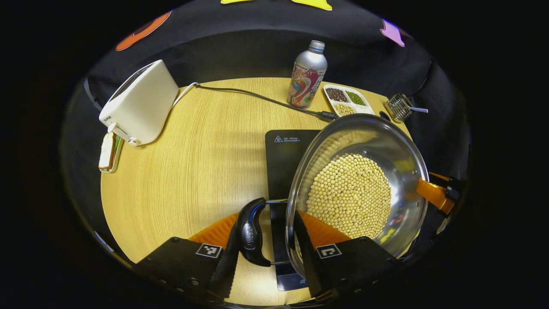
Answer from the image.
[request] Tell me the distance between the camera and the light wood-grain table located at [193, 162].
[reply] Looks like 20.6 cm.
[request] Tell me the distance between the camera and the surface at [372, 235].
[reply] Looks like 13.9 cm.
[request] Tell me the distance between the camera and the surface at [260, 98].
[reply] Looks like 28.2 cm.
